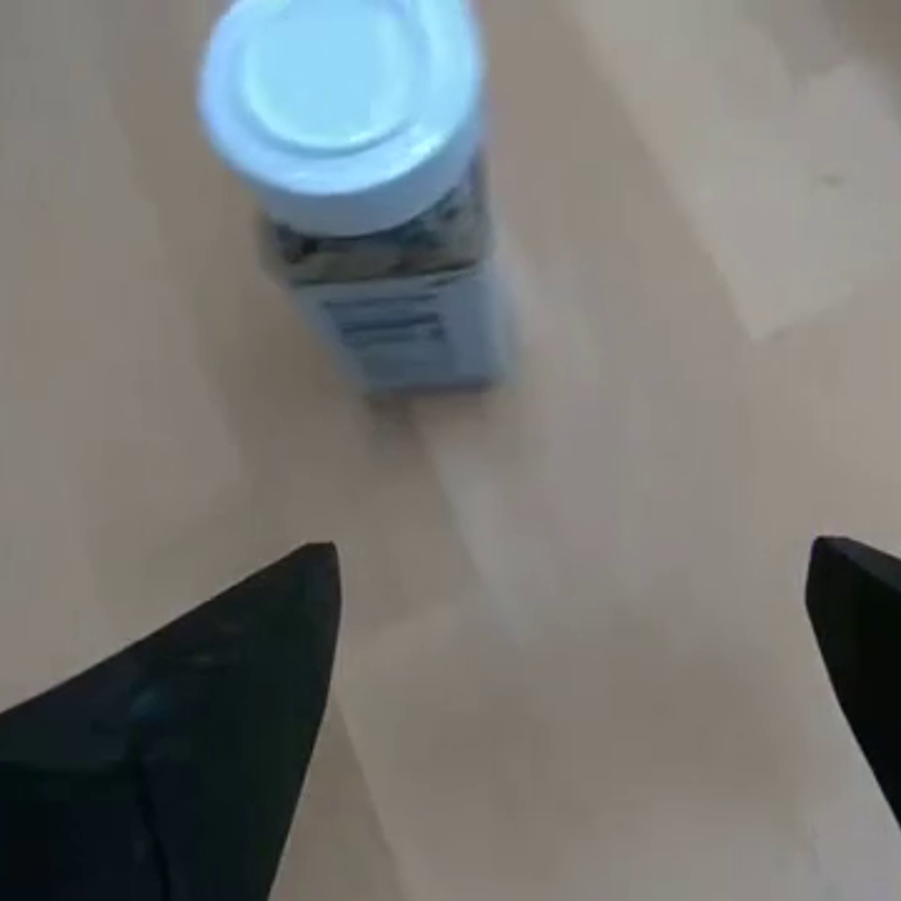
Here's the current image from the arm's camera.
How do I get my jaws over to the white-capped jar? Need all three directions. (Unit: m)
0.034 m to the left, 0.065 m up, 0.047 m forward
